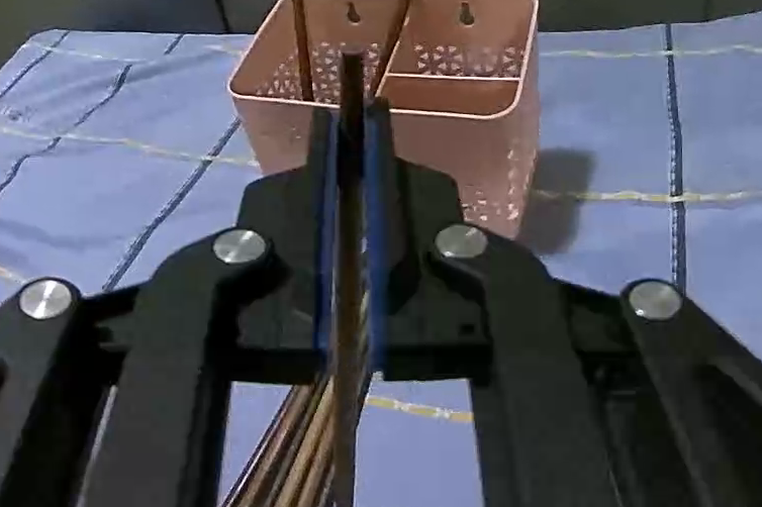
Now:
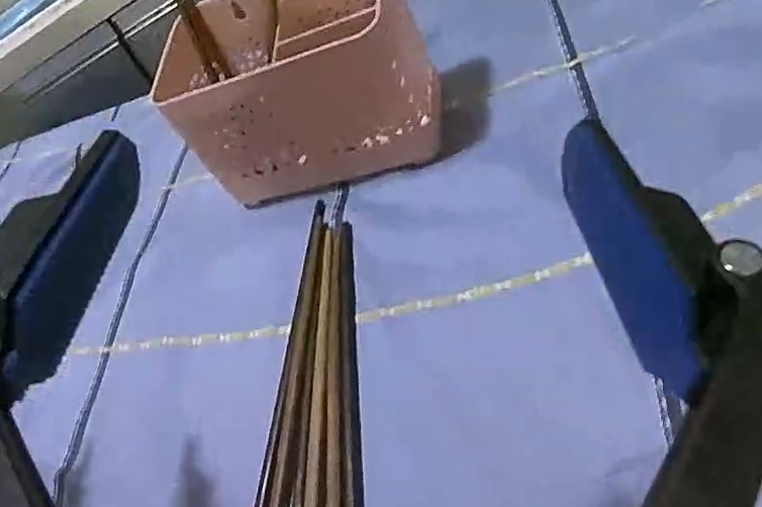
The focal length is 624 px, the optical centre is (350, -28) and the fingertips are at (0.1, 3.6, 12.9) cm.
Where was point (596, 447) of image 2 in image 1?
out of view
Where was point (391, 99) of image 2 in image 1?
[492, 182]
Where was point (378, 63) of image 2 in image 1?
[495, 146]
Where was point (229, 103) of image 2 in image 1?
[314, 118]
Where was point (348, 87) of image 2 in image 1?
[452, 154]
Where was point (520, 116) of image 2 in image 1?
[609, 240]
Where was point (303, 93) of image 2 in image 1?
[401, 141]
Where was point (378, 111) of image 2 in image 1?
[474, 183]
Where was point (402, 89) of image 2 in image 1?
[508, 180]
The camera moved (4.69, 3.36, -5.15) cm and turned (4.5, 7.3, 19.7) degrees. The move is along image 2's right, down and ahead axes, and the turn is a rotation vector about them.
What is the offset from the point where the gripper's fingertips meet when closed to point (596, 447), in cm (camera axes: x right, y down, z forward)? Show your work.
Match in image 1: out of view, so can't triangulate
Estimated depth ≈ 17.5 cm
Right of the camera ≈ 9.5 cm
Down from the camera ≈ 18.5 cm
From the fingertips = (right, down, depth) − fingertips = (9.5, 18.5, 17.5) − (0.1, 3.6, 12.9) = (9.4, 14.9, 4.6) cm
Between the fingers? no
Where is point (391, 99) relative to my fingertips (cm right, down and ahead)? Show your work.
Match in image 1: (492, 182)
Lens distortion: too large to triangulate
Estimated depth ≈ 35.2 cm
Right of the camera ≈ 2.4 cm
Down from the camera ≈ 7.3 cm
From the fingertips = (right, down, depth) − fingertips = (2.4, 7.3, 35.2) − (0.1, 3.6, 12.9) = (2.3, 3.7, 22.3) cm
Between the fingers? no
